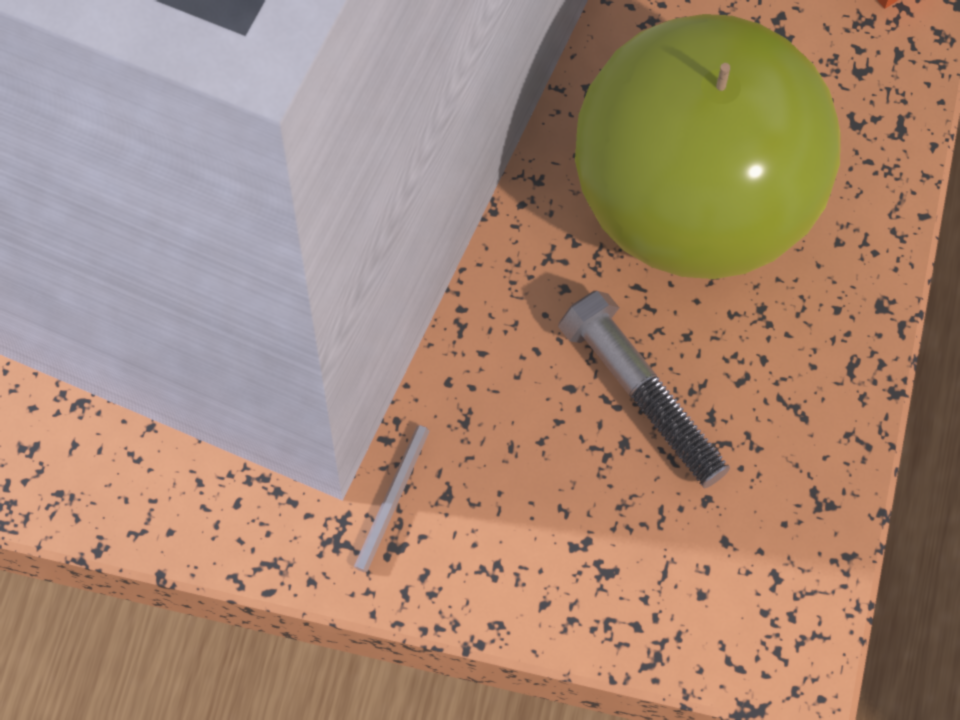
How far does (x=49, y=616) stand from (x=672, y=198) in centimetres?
75.6

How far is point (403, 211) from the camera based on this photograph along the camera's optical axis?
0.514 meters

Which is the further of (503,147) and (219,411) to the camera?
(503,147)

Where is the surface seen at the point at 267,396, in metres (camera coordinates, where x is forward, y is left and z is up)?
(0.531, 0.054, -0.009)

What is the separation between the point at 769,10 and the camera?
648mm

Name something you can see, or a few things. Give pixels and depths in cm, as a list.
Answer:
- bolt (642, 384): 58.8 cm

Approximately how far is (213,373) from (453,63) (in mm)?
102

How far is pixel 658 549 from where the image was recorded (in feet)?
1.910

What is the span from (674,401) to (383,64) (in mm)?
183

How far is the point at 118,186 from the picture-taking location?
446 mm

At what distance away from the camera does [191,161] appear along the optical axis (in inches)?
16.41

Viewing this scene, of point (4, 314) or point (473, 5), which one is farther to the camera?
point (4, 314)

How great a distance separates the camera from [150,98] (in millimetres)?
398

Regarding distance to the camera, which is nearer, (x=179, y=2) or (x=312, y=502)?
(x=312, y=502)

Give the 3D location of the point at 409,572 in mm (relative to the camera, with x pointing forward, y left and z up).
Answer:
(579, 20, -59)

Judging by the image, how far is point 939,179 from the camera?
24.67 inches

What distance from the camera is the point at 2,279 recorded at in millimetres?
538

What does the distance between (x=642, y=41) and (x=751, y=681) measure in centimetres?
17.8
